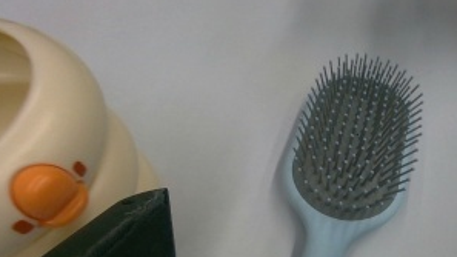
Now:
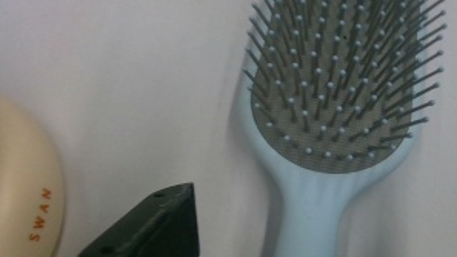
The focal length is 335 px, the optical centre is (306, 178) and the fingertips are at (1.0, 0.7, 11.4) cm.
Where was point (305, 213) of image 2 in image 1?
[320, 246]
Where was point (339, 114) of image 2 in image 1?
[349, 181]
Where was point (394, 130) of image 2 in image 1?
[386, 195]
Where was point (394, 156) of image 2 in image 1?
[385, 212]
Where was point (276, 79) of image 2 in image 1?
[312, 154]
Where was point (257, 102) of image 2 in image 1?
[299, 167]
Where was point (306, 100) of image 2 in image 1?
[329, 170]
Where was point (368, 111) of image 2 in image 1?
[369, 181]
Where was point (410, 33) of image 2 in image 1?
[398, 136]
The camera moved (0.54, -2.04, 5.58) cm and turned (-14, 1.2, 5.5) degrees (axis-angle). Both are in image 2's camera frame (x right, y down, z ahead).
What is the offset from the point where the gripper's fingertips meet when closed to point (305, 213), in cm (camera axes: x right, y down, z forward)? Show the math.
In image 1: (320, 246)
Lens distortion: small
With the camera's turn undone = (320, 246) rotated by (14, -1.2, -5.5) degrees = (315, 162)
Parallax in y = 162 − 213 = -51 px
Pixels from centre = 162 − 178 = -16 px
Depth = (focal length × move down − pixels from centre × move ahead) ÷ parallax = (335 × (-2.04) − (-16) × 5.58) ÷ (-51) = (-683.4 − (-89.28)) ÷ (-51) = -594.12 ÷ (-51) = 11.6 cm
Right of the camera = (x − centre x) × depth ÷ focal length = (305 − 306) × 11.6 ÷ 335 = 0.0 cm
Down from the camera = (y − centre y) × depth ÷ focal length = (213 − 178) × 11.6 ÷ 335 = 1.2 cm
From the fingertips = (right, down, depth) − fingertips = (0.0, 1.2, 11.6) − (1.0, 0.7, 11.4) = (-1.0, 0.5, 0.2) cm
Between the fingers? yes
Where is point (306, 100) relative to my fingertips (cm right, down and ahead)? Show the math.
In image 1: (329, 170)
Lens distortion: small, but the parallax is too slight for a reliable depth
Estimated depth ≈ 11.9 cm
Right of the camera = (x − centre x) × depth ÷ focal length = (306 − 306) × 11.9 ÷ 335 = 0.0 cm
Down from the camera = (y − centre y) × depth ÷ focal length = (100 − 178) × 11.9 ÷ 335 = -2.8 cm
From the fingertips = (right, down, depth) − fingertips = (0.0, -2.8, 11.9) − (1.0, 0.7, 11.4) = (-1.0, -3.5, 0.5) cm
Between the fingers? no
